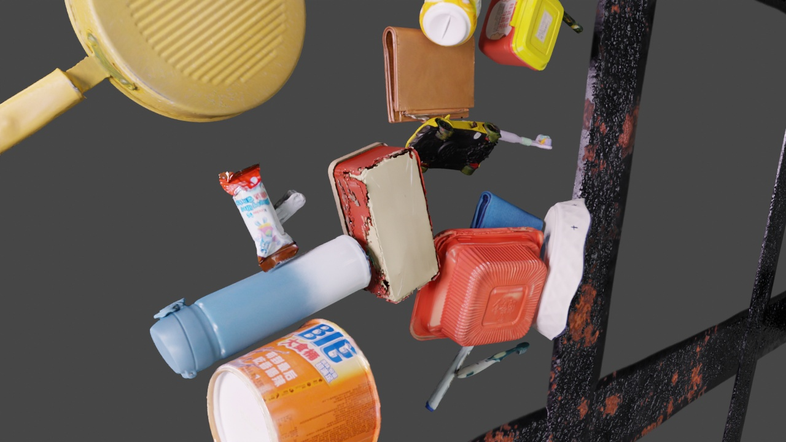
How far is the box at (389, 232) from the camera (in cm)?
63.9
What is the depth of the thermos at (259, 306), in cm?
56.5
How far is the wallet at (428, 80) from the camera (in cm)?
66.7
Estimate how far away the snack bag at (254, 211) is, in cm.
55.2
